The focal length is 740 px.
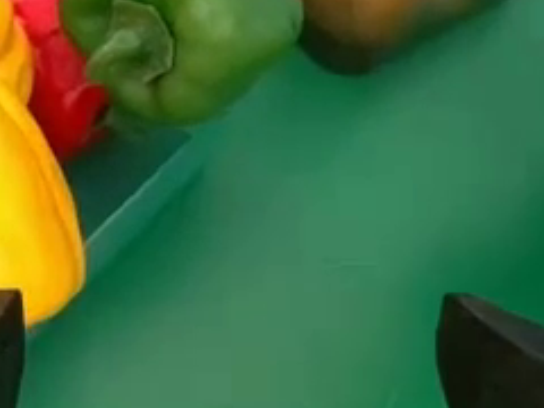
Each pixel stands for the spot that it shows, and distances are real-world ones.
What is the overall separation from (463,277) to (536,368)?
10.77 inches

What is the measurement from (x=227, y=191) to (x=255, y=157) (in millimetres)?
25

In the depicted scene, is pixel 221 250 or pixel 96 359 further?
pixel 221 250

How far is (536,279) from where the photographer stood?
0.368m

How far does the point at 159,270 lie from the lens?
1.024 ft

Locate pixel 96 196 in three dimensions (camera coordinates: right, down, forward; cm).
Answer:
(-7.8, -0.4, 31.7)

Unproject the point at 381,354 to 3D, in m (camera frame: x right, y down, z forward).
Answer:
(0.045, 0.064, 0.323)

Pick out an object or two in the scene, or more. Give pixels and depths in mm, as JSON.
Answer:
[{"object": "green pepper", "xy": [182, 1], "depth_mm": 223}]

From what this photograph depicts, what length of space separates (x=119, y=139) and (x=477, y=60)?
220 millimetres

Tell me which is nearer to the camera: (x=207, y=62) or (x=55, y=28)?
(x=207, y=62)

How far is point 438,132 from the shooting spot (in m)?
0.400

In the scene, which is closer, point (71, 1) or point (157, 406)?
point (71, 1)

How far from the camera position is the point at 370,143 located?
383 millimetres

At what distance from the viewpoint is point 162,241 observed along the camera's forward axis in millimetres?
319

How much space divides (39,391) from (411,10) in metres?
0.245

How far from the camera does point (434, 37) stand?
1.434 ft

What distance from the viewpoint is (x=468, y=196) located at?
1.256 ft

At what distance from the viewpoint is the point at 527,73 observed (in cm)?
44.4
